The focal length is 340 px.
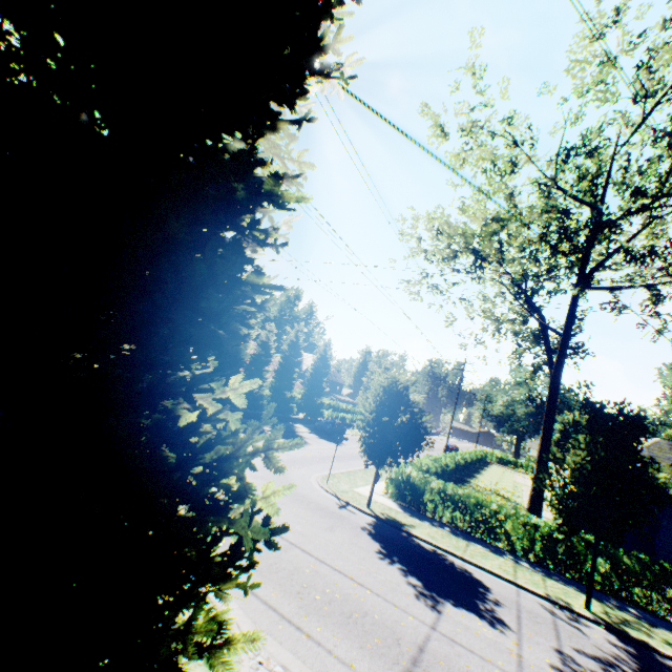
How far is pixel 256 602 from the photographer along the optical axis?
6.96m

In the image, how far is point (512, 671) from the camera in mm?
7102

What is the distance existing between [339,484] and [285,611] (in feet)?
35.1

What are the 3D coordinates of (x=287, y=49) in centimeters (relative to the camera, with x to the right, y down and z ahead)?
(-53, -310, 364)

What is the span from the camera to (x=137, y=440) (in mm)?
2441

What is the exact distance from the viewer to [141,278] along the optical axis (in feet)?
10.0

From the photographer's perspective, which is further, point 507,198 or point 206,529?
point 507,198

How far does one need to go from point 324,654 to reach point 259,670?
1.31 m

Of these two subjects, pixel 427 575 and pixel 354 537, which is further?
pixel 354 537

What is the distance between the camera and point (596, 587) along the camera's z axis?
44.1 ft

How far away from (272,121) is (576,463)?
47.9ft

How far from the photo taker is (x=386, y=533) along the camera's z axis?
12812 mm

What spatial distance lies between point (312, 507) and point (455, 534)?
6557mm

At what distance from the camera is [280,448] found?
223 cm

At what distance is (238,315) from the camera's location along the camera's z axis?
29.7 m

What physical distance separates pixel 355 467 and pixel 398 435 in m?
9.76

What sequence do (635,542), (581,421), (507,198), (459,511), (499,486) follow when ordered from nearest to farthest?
(581,421)
(459,511)
(507,198)
(635,542)
(499,486)

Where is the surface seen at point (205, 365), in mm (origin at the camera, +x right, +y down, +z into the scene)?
(-15879, 3635, 40812)

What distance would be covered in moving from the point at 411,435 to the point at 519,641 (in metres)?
7.18

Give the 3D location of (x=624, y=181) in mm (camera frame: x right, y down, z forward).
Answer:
(13196, -7091, 15383)

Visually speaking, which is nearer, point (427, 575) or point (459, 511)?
point (427, 575)

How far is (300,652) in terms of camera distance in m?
5.99

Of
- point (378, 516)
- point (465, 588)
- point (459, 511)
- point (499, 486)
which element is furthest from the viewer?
point (499, 486)
